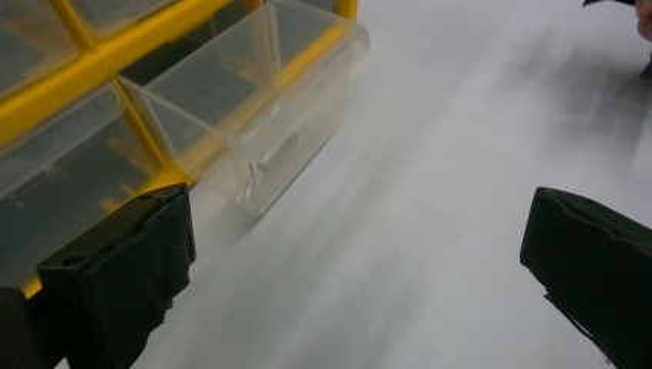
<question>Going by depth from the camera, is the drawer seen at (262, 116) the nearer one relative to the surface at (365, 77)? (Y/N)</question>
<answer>Y</answer>
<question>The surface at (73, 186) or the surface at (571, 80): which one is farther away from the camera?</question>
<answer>the surface at (571, 80)</answer>
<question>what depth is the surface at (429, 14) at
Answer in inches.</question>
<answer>roughly 16.2 inches</answer>
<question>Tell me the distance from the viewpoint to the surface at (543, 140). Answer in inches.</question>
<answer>roughly 11.6 inches</answer>
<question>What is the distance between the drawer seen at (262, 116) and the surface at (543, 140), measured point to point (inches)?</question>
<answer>roughly 10.3 inches</answer>
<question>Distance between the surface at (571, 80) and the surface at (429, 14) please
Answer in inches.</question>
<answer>roughly 7.0 inches</answer>
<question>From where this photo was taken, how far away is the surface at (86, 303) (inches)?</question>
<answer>roughly 2.1 inches</answer>
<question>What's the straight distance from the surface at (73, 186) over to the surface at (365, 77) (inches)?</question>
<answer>roughly 10.4 inches</answer>
